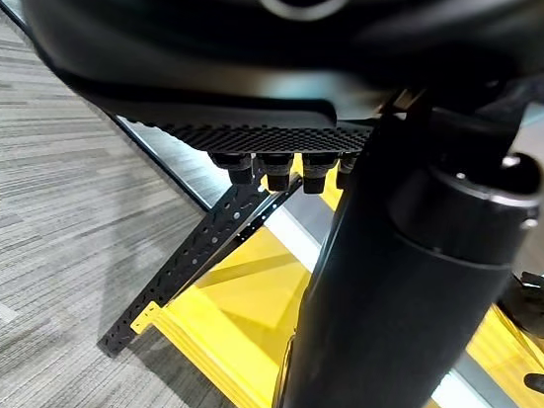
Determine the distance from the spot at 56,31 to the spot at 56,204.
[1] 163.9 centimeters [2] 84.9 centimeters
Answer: 2
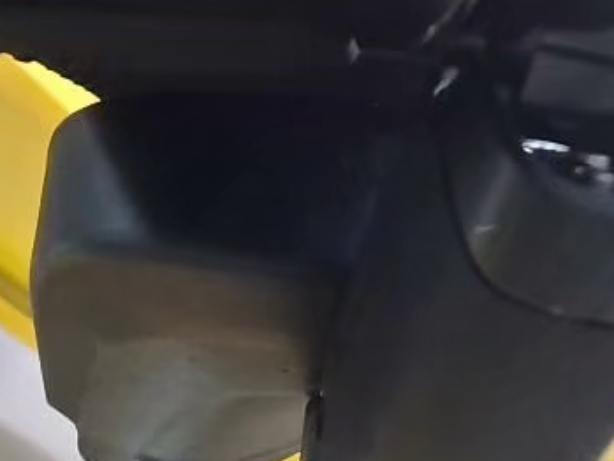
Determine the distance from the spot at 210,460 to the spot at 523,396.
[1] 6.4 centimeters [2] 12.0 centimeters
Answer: 1
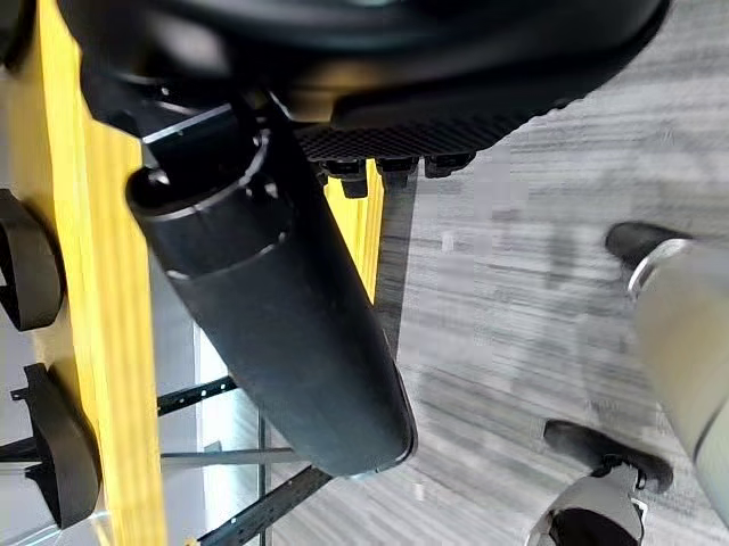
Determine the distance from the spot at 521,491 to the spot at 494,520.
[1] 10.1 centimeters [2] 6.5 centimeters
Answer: 1
